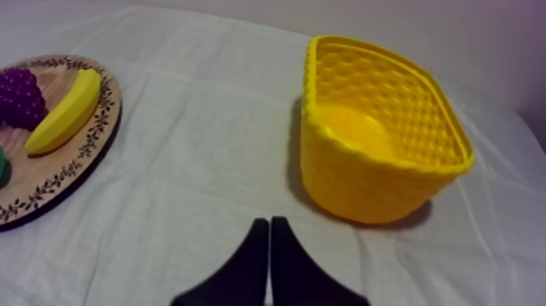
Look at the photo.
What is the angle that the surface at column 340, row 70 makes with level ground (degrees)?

84

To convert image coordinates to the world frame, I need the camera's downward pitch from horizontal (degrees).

46

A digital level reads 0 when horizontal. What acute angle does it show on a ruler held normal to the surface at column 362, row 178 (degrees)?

6

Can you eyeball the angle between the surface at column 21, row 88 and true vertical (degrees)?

75

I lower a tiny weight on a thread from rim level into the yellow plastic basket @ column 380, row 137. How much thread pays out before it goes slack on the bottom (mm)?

100

